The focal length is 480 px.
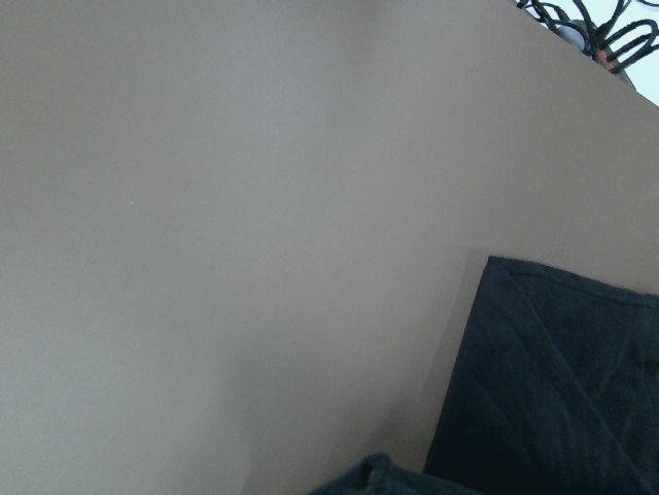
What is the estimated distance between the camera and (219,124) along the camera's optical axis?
0.352m

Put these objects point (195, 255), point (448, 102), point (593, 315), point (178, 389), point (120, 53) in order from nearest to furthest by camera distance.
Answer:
point (178, 389) < point (195, 255) < point (120, 53) < point (593, 315) < point (448, 102)

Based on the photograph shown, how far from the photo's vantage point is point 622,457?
35.8cm

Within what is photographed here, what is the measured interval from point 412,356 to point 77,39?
327 mm

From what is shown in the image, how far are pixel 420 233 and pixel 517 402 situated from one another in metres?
0.141

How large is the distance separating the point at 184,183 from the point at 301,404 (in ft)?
0.556

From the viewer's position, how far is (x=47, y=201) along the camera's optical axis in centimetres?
30.3

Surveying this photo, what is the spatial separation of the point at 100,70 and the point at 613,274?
1.431 ft

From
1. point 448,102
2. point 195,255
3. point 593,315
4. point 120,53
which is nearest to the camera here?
point 195,255

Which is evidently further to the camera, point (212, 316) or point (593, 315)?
point (593, 315)

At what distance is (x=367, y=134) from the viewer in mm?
386

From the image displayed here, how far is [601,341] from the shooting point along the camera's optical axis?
379 mm

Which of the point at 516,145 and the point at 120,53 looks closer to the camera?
the point at 120,53

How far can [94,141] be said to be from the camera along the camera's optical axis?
0.321 meters

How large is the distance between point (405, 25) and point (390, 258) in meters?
0.221

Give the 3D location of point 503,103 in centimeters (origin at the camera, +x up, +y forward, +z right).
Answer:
(13.4, 43.7, 15.8)

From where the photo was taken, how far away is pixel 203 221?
1.078ft

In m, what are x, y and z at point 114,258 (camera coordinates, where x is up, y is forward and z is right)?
(-0.005, 0.306, -0.137)

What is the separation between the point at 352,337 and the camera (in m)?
0.334

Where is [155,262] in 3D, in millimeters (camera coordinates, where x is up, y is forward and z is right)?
(-8, 312, -113)

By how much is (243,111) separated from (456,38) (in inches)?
8.69

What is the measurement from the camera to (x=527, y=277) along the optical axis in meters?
0.374

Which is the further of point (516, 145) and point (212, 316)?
point (516, 145)
